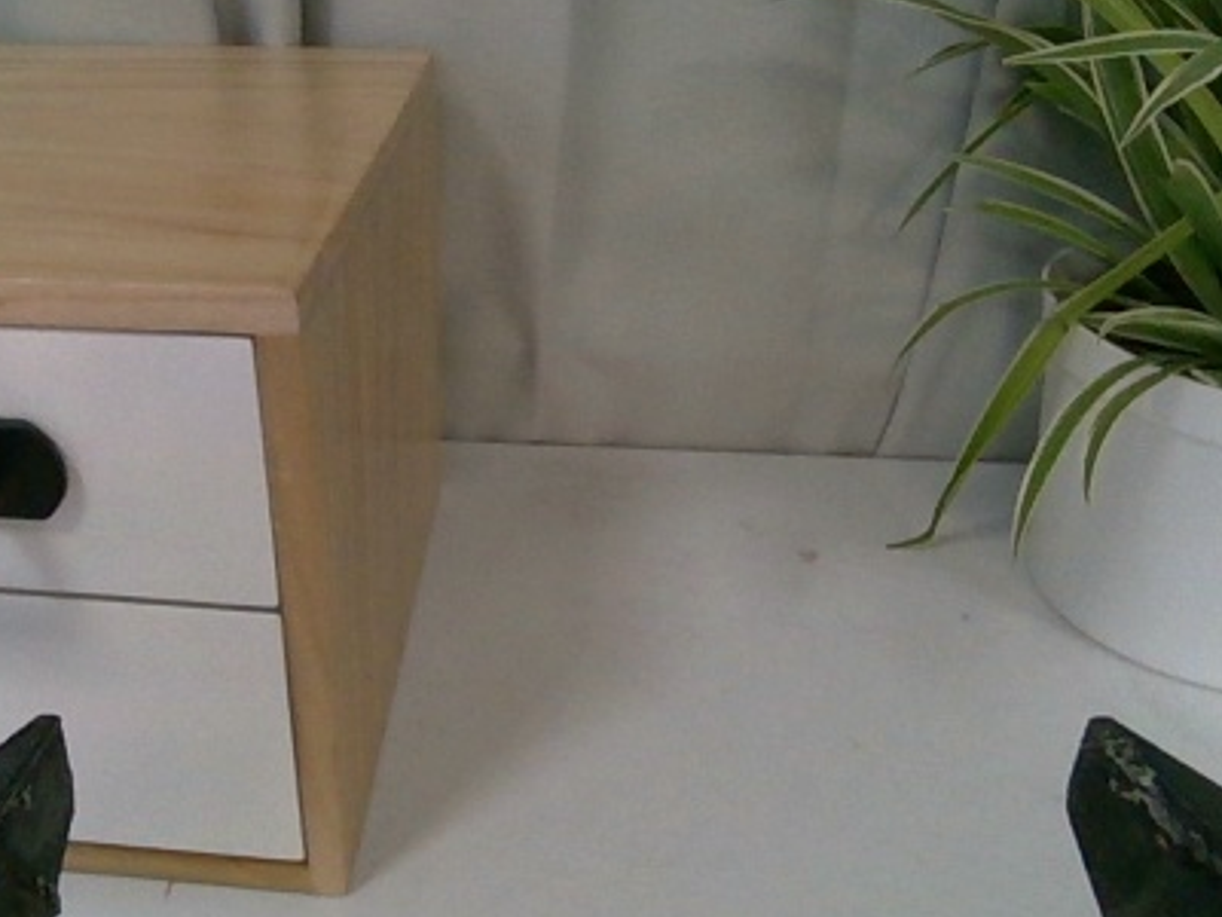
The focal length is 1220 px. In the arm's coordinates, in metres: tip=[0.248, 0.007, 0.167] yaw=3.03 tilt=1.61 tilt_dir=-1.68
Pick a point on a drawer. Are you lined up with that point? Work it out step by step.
Drawer: at (157, 444)
Spot straight below the gripper: below the picture
Gap right in the picture ~ -0.082 m
Gap up in the picture ~ 0.193 m
Picture right, in the arm's axes = (cos(yaw), sin(yaw)) = (cos(3.03), sin(3.03)) = (-0.994, 0.111)
Picture up, in the arm's axes = (-sin(yaw), cos(yaw)) = (-0.111, -0.994)
Move = gap right * picture right + gap up * picture up = -0.082 * (-0.994, 0.111) + 0.193 * (-0.111, -0.994) = (0.060, -0.201) m
New position = tip + move = (0.248, 0.007) + (0.060, -0.201) = (0.308, -0.194) m
Distance to move = sqrt(0.060**2 + (-0.201)**2) = 0.210 m
Lined up (within 0.02 m)? 0.210 >= 0.02, so no
